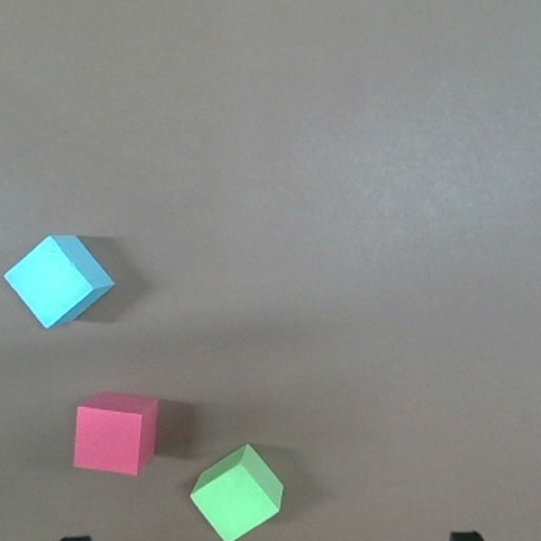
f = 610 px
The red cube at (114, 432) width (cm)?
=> 7.6
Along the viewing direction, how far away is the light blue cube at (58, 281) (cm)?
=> 53.1
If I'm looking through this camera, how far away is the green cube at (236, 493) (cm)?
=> 55.4
